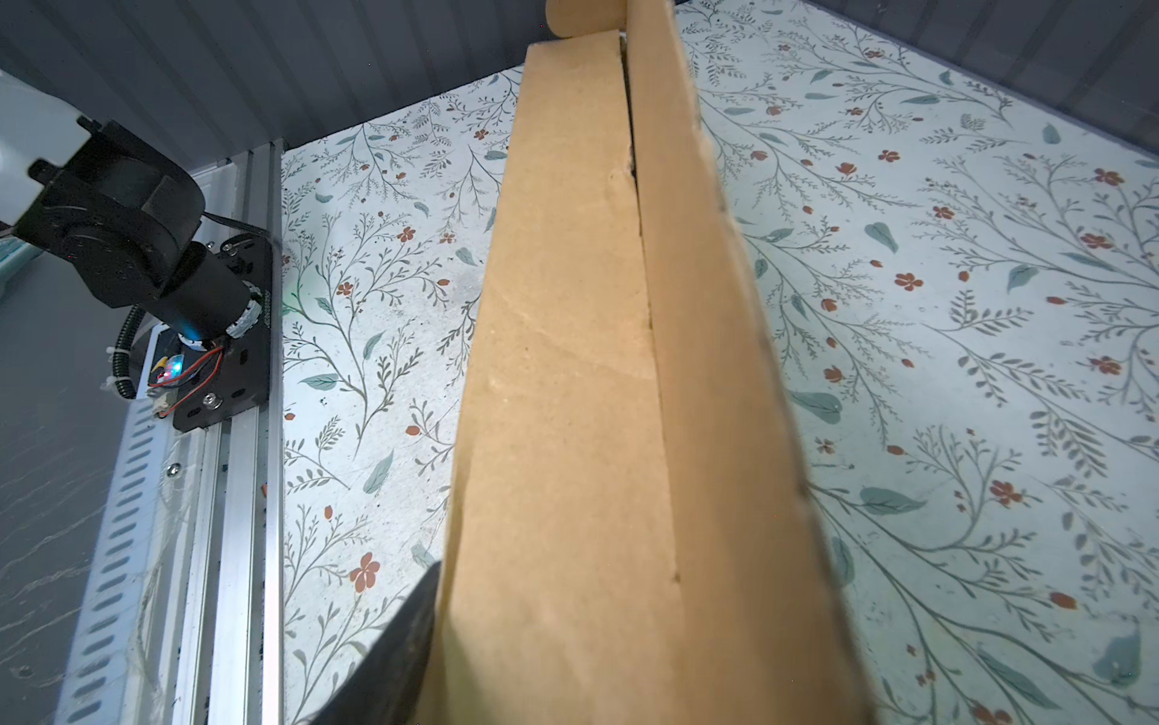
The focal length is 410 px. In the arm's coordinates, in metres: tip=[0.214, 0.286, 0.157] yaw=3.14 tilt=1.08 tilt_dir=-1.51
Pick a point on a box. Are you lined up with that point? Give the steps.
Box: pixel (564, 377)
Where the gripper would land if lowered vertically: (553, 585)
Offset right in the image ≈ 0.006 m
Offset up in the image ≈ 0.041 m
Image right, in the arm's axes = (cos(yaw), sin(yaw)) = (cos(3.14), sin(3.14)) = (-1.000, 0.002)
Image up, in the arm's axes = (-sin(yaw), cos(yaw)) = (-0.002, -1.000)
Move = offset right · image right + offset up · image up = 0.006 · (-1.000, 0.002) + 0.041 · (-0.002, -1.000) = (-0.006, -0.041) m
Goal = tip + move = (0.214, 0.286) + (-0.006, -0.041) = (0.208, 0.245) m
Distance to move = √((-0.006)² + (-0.041)²) = 0.041 m
Lined up (within 0.02 m)? 0.041 ≥ 0.02, so no
